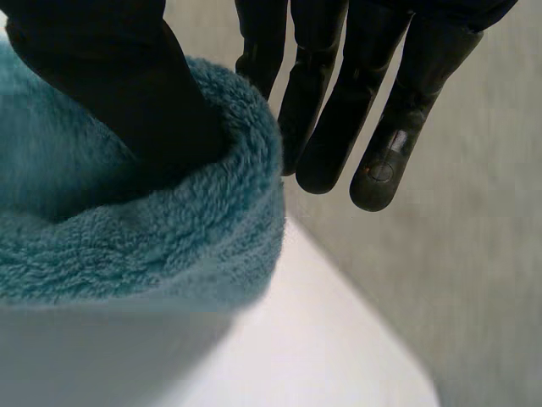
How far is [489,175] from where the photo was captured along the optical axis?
52.5 cm

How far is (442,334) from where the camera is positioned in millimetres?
582

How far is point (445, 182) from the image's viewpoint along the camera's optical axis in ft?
1.80

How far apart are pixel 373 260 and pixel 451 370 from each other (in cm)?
23.3

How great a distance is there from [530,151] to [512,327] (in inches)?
11.30

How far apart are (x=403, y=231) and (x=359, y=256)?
8.9 cm

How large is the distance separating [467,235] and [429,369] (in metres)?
0.25

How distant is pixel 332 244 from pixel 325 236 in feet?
0.06

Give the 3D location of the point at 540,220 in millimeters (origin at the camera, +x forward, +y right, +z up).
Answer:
(510, 421, -30)

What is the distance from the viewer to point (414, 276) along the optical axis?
0.58 meters

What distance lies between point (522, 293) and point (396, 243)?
20.5 cm

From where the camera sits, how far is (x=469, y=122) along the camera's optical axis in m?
0.52

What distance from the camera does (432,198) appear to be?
0.56 meters

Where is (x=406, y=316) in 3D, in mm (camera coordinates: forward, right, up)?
(599, 249, -209)

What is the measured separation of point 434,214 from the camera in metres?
0.56

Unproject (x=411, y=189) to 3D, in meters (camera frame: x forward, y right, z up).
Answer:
(0.567, 0.244, 0.019)

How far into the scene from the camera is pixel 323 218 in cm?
62.5

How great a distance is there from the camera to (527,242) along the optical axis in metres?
0.52
